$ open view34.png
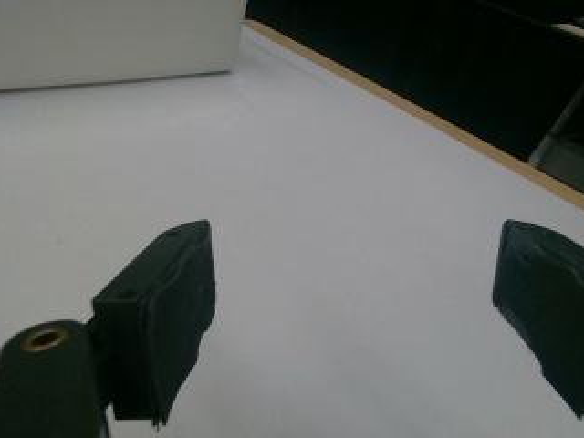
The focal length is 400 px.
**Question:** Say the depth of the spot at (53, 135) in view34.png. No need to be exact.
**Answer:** Somewhere near 28 centimeters.

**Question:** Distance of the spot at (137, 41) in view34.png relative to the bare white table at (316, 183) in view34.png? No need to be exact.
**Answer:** 20 centimeters

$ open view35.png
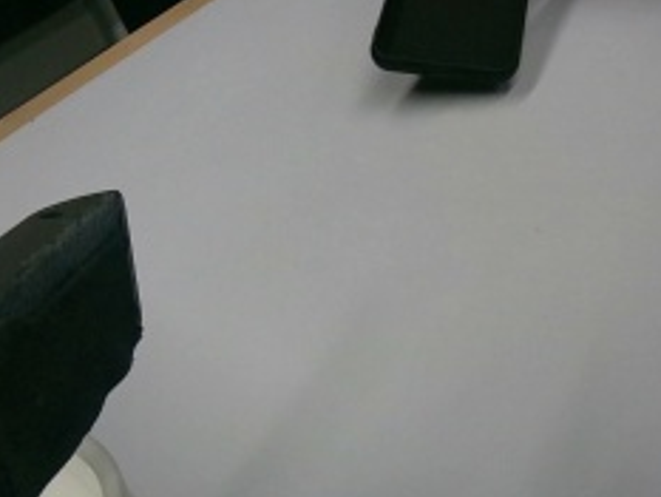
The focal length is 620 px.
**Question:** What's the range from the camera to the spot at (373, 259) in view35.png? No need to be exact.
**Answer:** 26 centimeters, roughly.

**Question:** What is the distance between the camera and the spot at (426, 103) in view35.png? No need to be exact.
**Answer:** That's 34 centimeters.

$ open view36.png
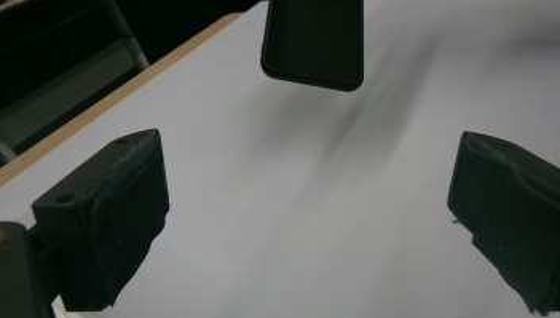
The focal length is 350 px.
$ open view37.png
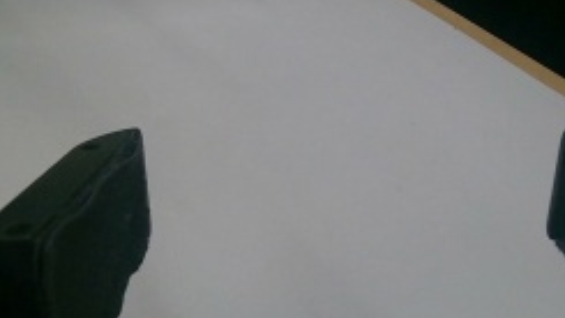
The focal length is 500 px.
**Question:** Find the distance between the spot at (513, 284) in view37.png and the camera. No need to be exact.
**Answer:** The camera is 25 centimeters from the spot at (513, 284) in view37.png.

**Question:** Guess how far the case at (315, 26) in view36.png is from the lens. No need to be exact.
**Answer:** It's 28 centimeters away.

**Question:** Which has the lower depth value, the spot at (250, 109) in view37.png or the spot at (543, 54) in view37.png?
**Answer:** The closer one is the spot at (250, 109) in view37.png.

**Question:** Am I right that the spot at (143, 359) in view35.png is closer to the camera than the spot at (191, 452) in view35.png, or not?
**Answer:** no

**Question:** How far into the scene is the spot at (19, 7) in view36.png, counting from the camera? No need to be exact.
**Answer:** Around 96 centimeters.

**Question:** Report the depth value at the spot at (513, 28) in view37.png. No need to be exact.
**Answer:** Approximately 201 centimeters.

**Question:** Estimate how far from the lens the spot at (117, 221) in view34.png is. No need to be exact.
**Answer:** Roughly 23 centimeters from the viewpoint.

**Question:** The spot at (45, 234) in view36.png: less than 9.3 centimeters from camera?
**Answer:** yes

